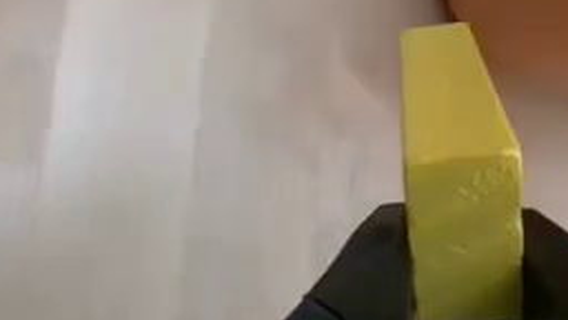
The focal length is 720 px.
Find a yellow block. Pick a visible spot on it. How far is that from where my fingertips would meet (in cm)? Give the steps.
Where the fingertips would meet: pixel (456, 227), depth: about 10.9 cm
Yellow block: pixel (462, 174), depth: about 8.5 cm
Ahead = object depth - fingertip depth = 8.5 - 10.9 = -2.4 cm
Right of the fingertips: about -0.2 cm
Down from the fingertips: about -1.0 cm
Straight-line distance = sqrt(ahead^2 + right^2 + down^2) = sqrt((-2.4)^2 + (-0.2)^2 + (-1.0)^2) = 2.6 cm
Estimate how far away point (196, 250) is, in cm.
23.7
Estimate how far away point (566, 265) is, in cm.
8.1
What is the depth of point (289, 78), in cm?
26.6
